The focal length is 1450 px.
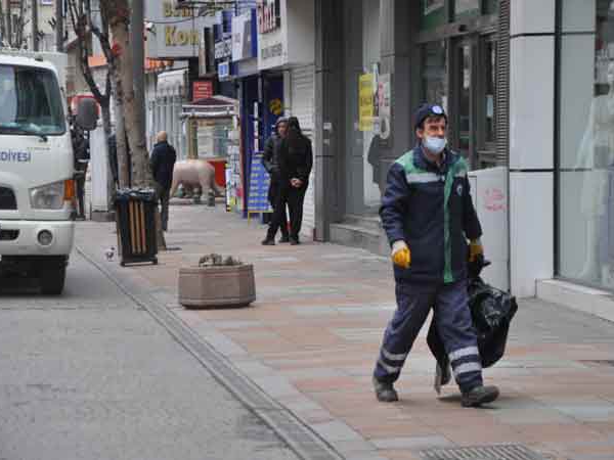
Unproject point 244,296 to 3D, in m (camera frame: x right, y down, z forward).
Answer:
(-0.61, 0.64, 13.92)

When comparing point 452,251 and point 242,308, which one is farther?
point 242,308

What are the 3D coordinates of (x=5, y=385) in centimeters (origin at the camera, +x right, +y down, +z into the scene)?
(-196, 102, 941)

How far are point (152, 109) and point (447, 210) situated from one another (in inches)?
1712

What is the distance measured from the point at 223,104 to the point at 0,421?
29.5 metres

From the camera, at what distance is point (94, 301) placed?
49.1 feet

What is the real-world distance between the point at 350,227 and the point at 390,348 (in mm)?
12984

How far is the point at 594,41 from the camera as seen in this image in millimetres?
13322

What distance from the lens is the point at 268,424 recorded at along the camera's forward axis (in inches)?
321

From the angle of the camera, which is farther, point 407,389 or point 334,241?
point 334,241

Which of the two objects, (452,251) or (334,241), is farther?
(334,241)

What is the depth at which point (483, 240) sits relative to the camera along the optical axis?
14014 millimetres

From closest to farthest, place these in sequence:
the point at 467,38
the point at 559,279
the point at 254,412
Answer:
the point at 254,412, the point at 559,279, the point at 467,38

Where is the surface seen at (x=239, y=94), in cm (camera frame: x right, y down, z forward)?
(-142, -287, 3067)

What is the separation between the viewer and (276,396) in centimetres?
909

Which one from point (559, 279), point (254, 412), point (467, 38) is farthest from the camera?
point (467, 38)

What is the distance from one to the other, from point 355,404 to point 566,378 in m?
1.62

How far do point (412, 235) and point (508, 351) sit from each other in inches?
101

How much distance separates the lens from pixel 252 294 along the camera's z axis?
1401 centimetres

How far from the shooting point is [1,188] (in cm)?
1449

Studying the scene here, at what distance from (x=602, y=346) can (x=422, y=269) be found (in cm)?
299

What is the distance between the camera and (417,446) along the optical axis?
295 inches

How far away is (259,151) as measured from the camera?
28.5 m
